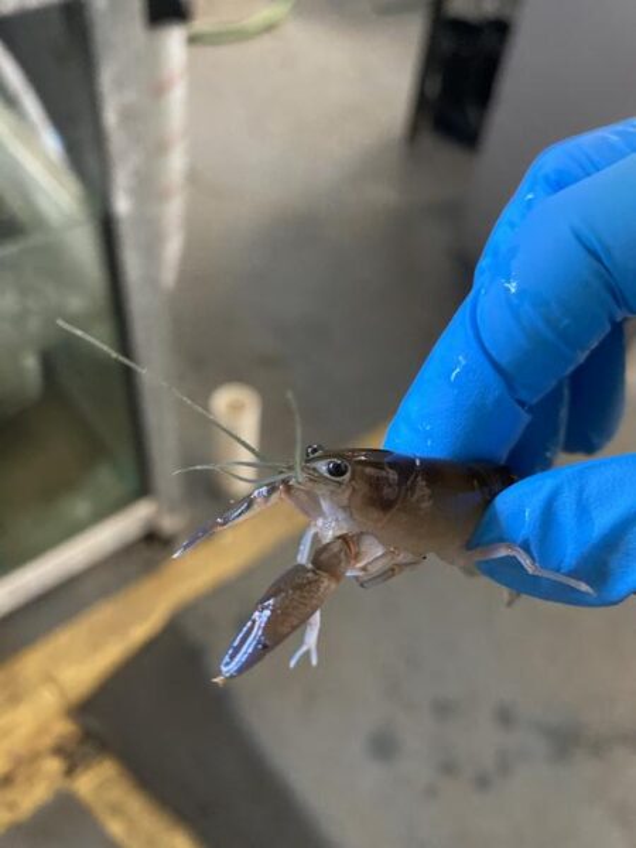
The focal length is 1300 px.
**Compute the depth of the white pvc pipe at (240, 423) in camera coordinates.**
91 cm

**I'm about to grab the white pvc pipe at (240, 423). How wide is it?**
3 cm

